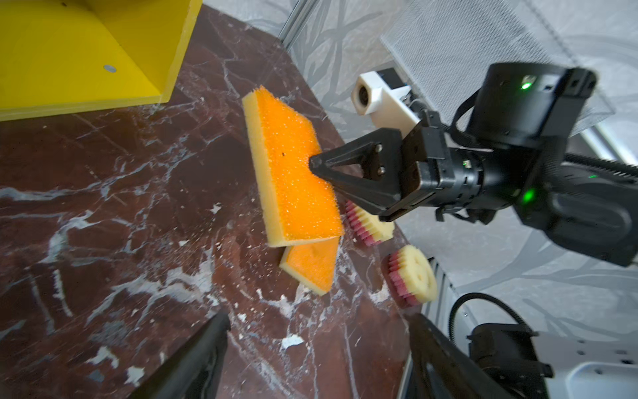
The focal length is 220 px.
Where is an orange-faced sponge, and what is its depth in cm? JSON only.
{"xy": [302, 219], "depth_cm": 16.0}
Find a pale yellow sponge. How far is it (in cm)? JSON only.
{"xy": [410, 269], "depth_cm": 40.9}
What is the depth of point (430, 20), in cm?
48.0
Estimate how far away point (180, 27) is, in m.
0.219
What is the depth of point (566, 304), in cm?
48.3
